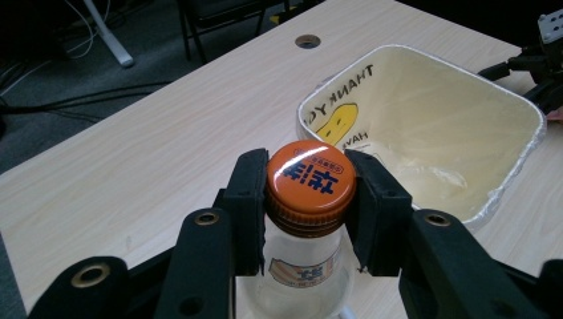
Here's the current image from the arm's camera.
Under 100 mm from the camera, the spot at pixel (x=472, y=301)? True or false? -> True.
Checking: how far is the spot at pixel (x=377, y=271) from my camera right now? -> Roughly 81 mm.
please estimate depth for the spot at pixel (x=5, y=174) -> Close to 403 mm.
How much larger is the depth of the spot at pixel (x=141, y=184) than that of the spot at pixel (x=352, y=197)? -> It's 293 mm farther away.
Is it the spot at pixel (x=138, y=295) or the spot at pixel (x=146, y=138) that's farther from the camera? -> The spot at pixel (x=146, y=138) is deeper.
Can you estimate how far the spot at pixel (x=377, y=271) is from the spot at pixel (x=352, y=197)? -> About 22 mm, straight-line.
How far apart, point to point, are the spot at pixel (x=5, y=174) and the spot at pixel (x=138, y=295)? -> Somewhere around 493 mm.
